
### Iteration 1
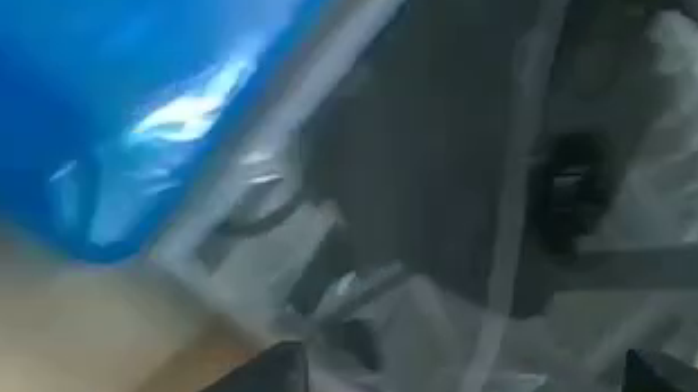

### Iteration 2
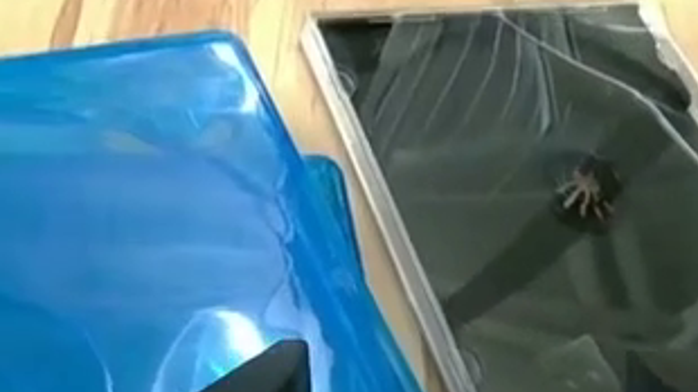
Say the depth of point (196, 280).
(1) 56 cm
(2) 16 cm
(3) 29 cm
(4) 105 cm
(2)
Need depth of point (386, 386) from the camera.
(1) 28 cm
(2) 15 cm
(2)
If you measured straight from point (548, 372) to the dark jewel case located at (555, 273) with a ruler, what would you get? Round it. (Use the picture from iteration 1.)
2 cm
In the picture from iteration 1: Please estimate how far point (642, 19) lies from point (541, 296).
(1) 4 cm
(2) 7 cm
(2)
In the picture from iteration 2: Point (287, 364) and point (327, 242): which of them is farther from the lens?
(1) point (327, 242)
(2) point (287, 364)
(1)
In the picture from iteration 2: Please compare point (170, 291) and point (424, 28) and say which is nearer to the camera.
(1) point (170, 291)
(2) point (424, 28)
(1)
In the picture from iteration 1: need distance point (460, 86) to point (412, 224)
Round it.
3 cm
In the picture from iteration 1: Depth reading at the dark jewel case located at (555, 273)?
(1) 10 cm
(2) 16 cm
(2)
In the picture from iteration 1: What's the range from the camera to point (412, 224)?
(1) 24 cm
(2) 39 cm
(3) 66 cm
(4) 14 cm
(4)
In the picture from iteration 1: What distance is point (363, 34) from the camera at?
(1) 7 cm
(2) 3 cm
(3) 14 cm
(3)
